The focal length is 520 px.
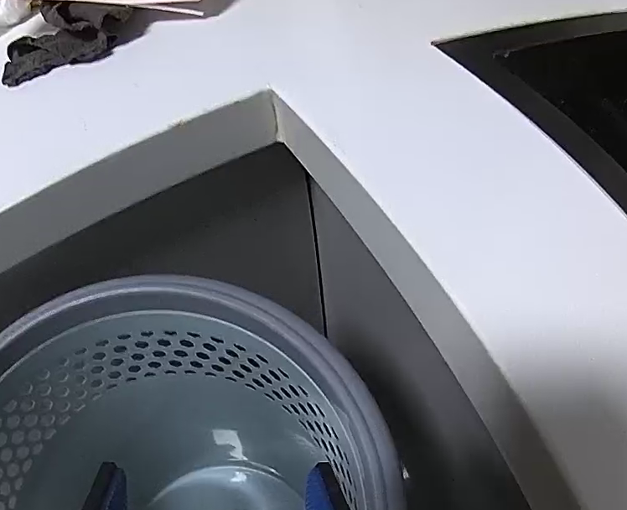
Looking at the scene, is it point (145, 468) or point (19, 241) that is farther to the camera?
point (145, 468)

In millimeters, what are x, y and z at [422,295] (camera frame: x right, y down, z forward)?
(41, 14, 190)

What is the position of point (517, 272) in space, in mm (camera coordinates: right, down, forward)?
(73, 3, 174)

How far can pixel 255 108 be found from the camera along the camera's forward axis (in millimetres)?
253

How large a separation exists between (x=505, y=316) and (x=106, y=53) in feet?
0.91

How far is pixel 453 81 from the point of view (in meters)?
0.24

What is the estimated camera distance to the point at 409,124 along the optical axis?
0.734ft

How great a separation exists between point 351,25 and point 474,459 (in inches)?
9.53

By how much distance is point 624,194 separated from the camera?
0.20m

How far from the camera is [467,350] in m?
0.17

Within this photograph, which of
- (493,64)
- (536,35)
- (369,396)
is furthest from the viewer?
(536,35)

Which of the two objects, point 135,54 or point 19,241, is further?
point 135,54

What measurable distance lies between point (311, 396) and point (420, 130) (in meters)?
0.14

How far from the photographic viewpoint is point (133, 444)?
37.0cm

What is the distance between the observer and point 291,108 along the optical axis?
0.24 metres

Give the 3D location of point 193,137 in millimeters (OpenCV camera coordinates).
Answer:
(-57, -60, 248)

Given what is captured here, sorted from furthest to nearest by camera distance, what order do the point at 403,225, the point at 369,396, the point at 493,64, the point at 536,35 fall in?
the point at 536,35
the point at 493,64
the point at 369,396
the point at 403,225

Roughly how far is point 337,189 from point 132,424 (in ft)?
0.80

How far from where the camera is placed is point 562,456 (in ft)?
0.44

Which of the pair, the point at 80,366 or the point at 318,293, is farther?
the point at 318,293

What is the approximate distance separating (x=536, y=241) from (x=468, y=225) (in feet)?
0.09

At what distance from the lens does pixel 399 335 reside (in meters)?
0.28

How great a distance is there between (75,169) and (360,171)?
132mm
